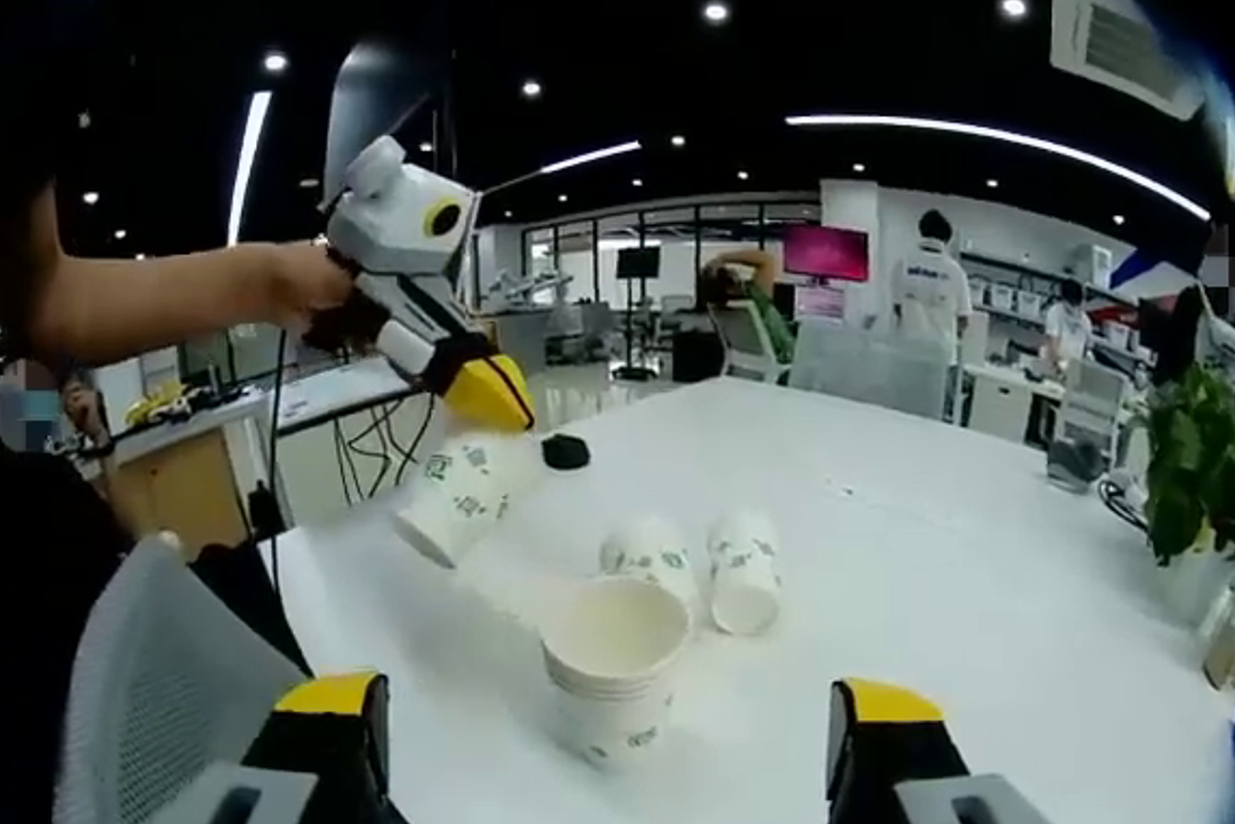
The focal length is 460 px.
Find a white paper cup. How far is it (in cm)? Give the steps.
Location: (466, 486)
Edges: (435, 456), (501, 518)
Apparent size = sqrt((501 - 435)^2 + (518 - 456)^2) = 91 px
True size ≈ 5.0 cm
Depth = focal length * true size / apparent size = 460 * 5.0 / 91 = 25.3 cm
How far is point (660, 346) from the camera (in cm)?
511.9
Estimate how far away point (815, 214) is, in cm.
451.2
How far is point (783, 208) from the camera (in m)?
4.718
